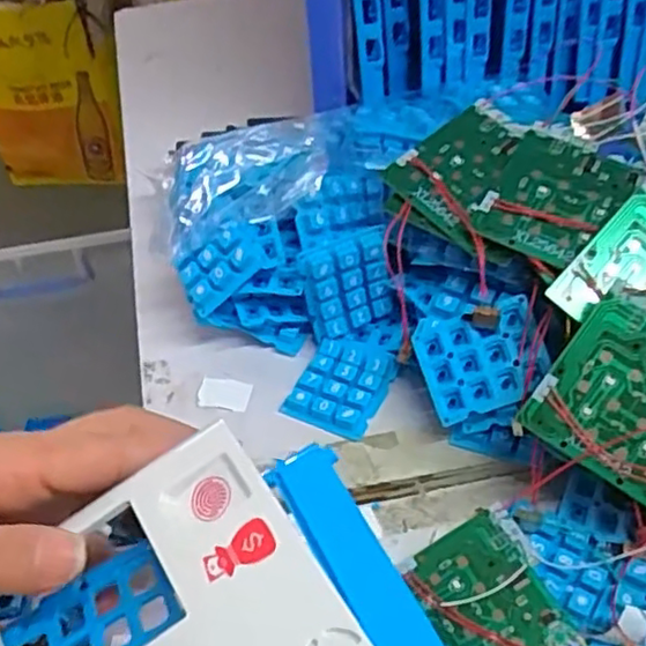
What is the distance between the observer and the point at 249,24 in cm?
74.2

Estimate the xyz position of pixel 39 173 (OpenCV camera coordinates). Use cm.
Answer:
(-65.5, -33.5, 172.6)

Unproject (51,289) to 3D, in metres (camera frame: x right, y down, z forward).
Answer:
(-0.384, -0.044, 1.034)

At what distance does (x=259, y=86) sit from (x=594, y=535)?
0.552 metres

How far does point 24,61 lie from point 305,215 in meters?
1.332

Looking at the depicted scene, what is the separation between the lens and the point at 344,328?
1.397ft

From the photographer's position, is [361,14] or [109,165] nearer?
[361,14]

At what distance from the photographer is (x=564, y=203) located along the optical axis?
37.4 cm

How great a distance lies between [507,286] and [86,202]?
1.596 metres

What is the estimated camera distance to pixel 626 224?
0.348 meters

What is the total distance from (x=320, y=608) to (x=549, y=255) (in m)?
0.226

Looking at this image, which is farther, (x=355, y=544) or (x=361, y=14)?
(x=361, y=14)

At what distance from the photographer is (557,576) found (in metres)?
0.338

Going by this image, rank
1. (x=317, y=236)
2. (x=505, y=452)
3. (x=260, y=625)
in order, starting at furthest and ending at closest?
(x=317, y=236) > (x=505, y=452) > (x=260, y=625)

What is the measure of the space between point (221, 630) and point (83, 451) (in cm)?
8.3

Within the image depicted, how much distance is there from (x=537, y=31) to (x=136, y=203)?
30.0 cm

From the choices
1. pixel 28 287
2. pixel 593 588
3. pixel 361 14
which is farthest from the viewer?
pixel 28 287

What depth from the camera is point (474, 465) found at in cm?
37.4

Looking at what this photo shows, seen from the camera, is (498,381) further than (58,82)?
No

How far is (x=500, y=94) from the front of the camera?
0.475 m

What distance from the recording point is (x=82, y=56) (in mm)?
1497

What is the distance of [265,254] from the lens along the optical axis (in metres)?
0.404

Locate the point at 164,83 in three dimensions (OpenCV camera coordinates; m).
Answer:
(-0.165, -0.242, 0.793)
